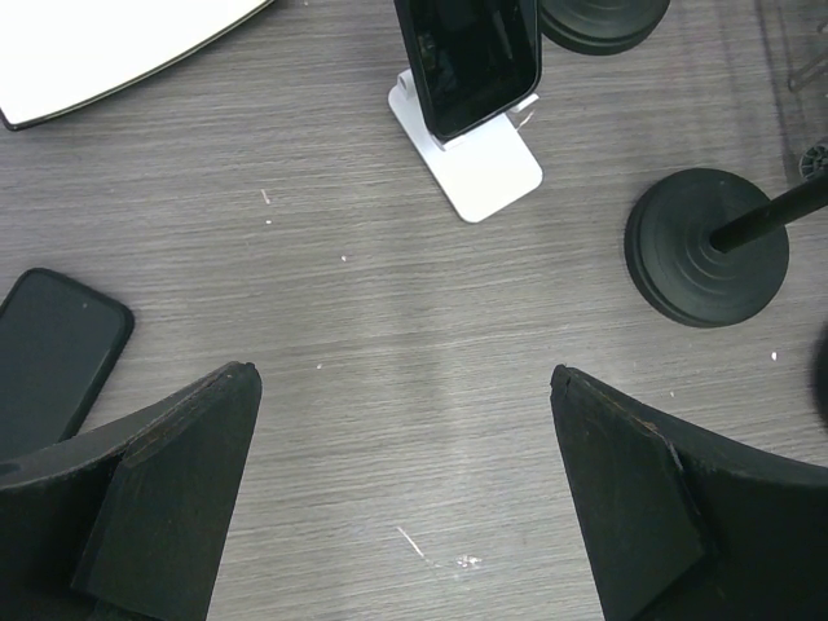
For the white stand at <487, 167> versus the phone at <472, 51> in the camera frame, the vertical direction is down.
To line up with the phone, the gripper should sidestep right.
